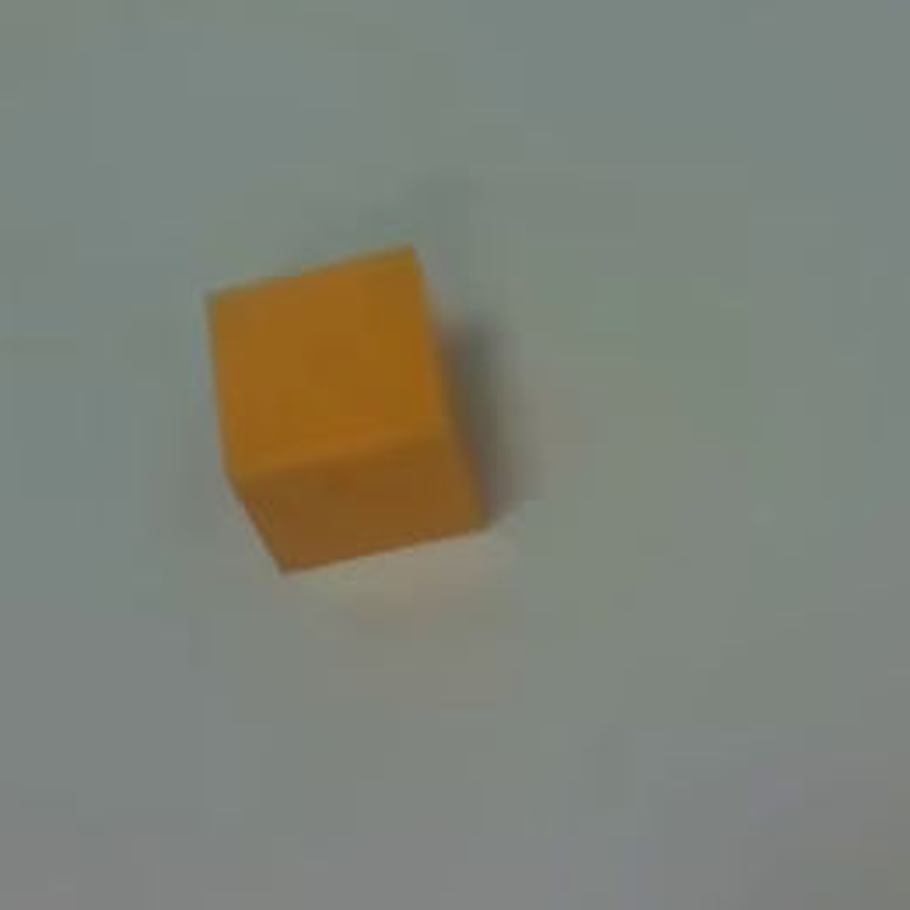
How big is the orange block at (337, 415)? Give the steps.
True size ~ 4.6 cm
Endpoints: (302, 274), (371, 553)
Size in the image = sqrt((371 - 302)**2 + (553 - 274)**2) = 287 px
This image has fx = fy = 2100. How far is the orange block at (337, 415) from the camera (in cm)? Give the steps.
Distance from the camera = focal length * true size / size in the image = 2100 * 4.6 / 287 = 33.7 cm
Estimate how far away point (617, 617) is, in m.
0.329
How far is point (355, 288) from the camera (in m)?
0.335
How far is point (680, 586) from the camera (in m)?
0.330
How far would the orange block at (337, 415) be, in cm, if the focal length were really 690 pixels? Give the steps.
Distance from the camera = focal length * true size / size in the image = 690 * 4.6 / 287 = 11.1 cm
